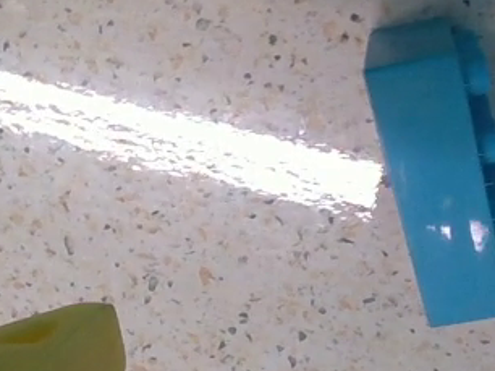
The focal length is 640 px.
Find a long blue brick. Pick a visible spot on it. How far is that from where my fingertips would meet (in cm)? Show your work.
Where the fingertips would meet: at (351, 332), depth ~ 9.3 cm
Long blue brick: at (445, 170), depth ~ 13.0 cm
Forward = object depth - fingertip depth = 13.0 - 9.3 = 3.7 cm
Right of the fingertips ~ 2.0 cm
Down from the fingertips ~ -2.0 cm
Total distance = sqrt(forward**2 + right**2 + down**2) = sqrt(3.7**2 + 2.0**2 + (-2.0)**2) = 4.7 cm
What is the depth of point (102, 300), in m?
0.190
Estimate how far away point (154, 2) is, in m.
0.157
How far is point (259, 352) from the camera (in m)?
0.191
